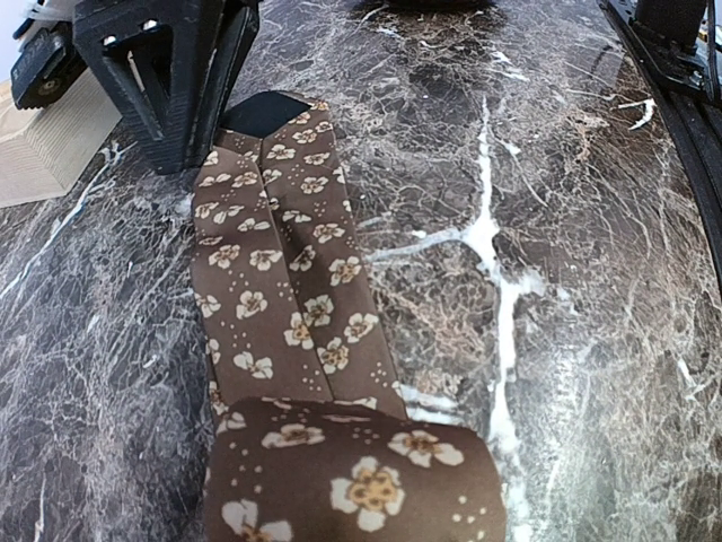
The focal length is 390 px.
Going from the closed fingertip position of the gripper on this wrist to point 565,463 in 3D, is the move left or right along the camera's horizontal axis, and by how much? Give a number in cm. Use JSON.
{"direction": "right", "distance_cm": 6.1}

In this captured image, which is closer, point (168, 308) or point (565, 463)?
point (565, 463)

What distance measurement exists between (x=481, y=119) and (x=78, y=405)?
0.226m

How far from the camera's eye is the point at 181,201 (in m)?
0.173

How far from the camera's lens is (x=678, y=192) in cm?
14.1

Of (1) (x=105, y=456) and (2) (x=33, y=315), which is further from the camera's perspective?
(2) (x=33, y=315)

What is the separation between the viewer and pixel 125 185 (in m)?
0.189

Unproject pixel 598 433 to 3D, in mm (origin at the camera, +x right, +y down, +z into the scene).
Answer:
(76, 49, 95)

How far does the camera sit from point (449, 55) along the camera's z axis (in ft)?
0.735

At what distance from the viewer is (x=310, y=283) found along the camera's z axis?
0.131 metres

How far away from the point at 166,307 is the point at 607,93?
272 mm

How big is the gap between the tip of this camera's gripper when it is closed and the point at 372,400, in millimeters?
24

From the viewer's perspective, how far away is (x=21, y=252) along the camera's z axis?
175mm

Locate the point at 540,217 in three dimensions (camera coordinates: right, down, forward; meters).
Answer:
(0.076, -0.022, 0.142)

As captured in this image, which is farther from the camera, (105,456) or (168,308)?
(168,308)

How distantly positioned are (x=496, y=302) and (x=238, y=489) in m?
0.102

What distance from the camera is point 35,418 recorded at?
0.384 ft

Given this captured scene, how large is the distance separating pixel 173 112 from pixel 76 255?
0.308 ft

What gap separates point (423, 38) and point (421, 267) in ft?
0.655

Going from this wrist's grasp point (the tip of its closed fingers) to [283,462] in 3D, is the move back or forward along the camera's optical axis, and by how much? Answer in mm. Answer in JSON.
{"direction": "back", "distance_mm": 38}

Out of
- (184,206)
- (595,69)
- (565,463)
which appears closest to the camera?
(565,463)

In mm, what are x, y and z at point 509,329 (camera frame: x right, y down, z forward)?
(52, 19, 119)

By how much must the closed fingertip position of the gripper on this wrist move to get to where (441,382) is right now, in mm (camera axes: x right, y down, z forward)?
(25, -21, 20)

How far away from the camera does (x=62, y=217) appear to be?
7.26 inches

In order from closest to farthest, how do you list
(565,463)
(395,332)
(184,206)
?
(565,463) → (395,332) → (184,206)

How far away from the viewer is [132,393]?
0.121m

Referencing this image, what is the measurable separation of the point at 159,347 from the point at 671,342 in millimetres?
189
